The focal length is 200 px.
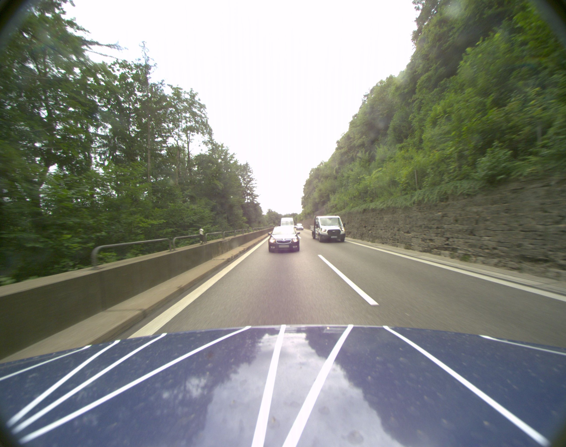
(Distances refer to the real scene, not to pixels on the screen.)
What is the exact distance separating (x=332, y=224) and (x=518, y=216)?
14123mm

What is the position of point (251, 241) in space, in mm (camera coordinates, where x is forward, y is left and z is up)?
(17830, 2950, -1445)

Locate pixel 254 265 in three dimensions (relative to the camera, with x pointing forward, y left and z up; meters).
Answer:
(8.32, 1.25, -1.66)

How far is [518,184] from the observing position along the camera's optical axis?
5743 mm

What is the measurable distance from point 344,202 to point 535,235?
21.6 metres

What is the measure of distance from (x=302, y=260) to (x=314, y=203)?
4524 centimetres

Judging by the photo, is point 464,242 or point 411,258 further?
point 411,258

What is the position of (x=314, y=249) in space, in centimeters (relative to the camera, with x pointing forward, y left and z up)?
(1244, -190, -150)

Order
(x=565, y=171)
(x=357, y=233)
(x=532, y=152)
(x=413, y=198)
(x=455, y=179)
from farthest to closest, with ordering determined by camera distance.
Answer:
(x=357, y=233) > (x=413, y=198) > (x=455, y=179) > (x=532, y=152) > (x=565, y=171)

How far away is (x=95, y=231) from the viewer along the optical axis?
9.79m

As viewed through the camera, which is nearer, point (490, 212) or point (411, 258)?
point (490, 212)

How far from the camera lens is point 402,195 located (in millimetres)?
11861

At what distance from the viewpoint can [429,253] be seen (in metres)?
8.46

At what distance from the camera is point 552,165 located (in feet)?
16.6

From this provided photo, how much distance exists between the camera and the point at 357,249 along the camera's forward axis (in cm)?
1198

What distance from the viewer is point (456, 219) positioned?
296 inches

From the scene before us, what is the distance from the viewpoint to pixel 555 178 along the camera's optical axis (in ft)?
16.2

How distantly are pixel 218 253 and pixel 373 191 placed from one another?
41.5 feet

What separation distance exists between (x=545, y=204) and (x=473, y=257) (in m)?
2.19

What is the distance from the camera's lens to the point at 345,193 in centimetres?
2761

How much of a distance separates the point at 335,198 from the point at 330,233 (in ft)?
52.9

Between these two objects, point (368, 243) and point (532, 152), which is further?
point (368, 243)

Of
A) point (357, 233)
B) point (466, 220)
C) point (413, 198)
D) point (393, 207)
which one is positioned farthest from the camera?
point (357, 233)
